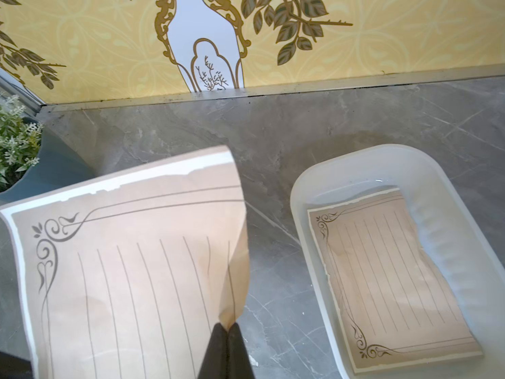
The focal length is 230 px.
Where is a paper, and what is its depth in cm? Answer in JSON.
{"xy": [403, 323], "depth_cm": 26.7}
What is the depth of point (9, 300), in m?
0.42
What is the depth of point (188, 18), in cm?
36.4
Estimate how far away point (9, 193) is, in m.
0.33
